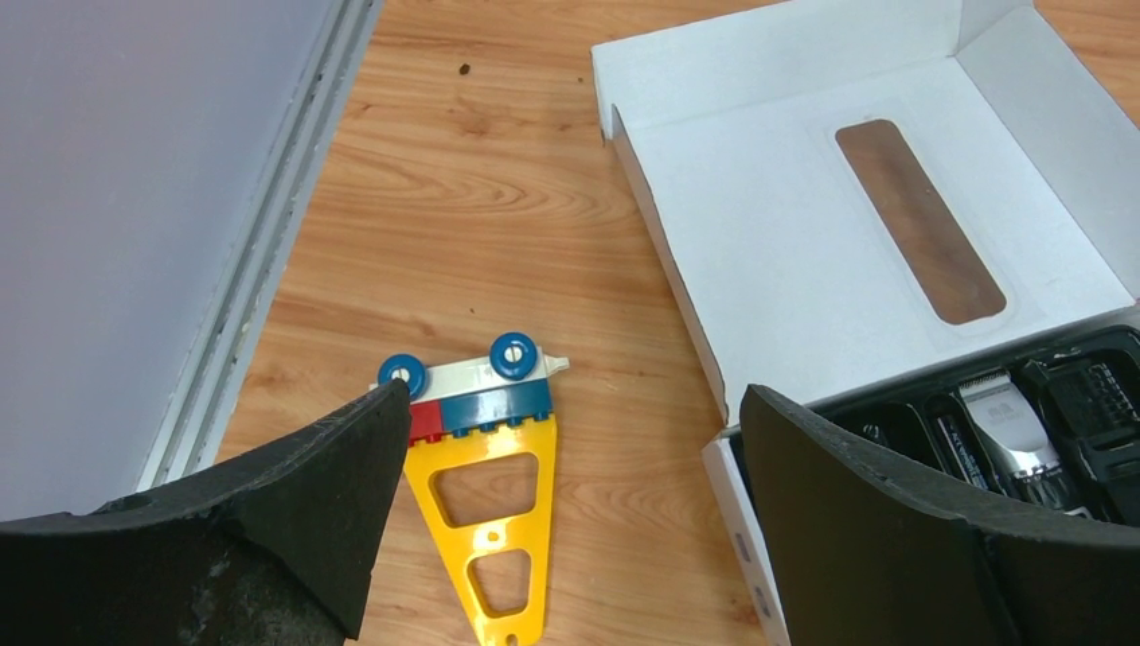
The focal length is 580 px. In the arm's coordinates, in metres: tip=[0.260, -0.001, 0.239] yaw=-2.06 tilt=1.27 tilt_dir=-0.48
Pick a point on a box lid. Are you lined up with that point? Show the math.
Box lid: at (734, 93)
Where the gripper would land if it went straight down: (582, 493)
Error right in the picture ≈ 0.102 m
Error up in the picture ≈ 0.256 m
Picture right, in the arm's axes = (cos(yaw), sin(yaw)) = (cos(-2.06), sin(-2.06)) = (-0.470, -0.883)
Picture up, in the arm's axes = (-sin(yaw), cos(yaw)) = (0.883, -0.470)
Move = error right × picture right + error up × picture up = 0.102 × (-0.470, -0.883) + 0.256 × (0.883, -0.470) = (0.178, -0.210) m
New position = tip + move = (0.260, -0.001) + (0.178, -0.210) = (0.438, -0.211) m
Distance to move = √(0.178² + (-0.210)²) = 0.275 m
Lined up (within 0.02 m)? 0.275 ≥ 0.02, so no
